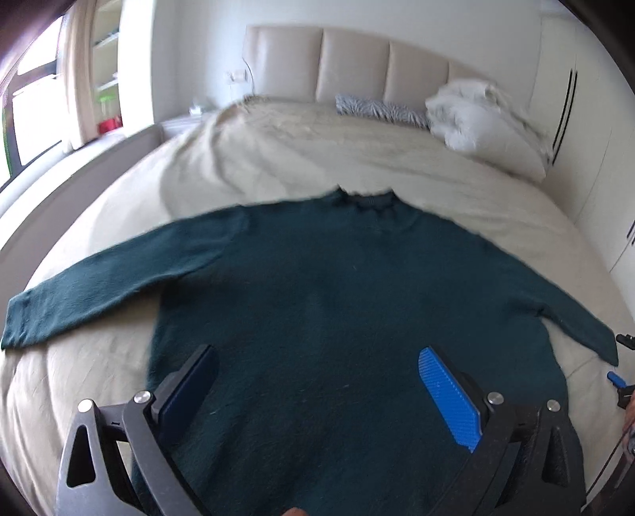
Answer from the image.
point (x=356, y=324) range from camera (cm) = 24.3
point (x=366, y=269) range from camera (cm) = 29.4
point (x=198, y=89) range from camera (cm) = 150.9
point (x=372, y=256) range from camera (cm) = 30.8
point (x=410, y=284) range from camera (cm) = 28.1
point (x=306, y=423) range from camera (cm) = 17.2
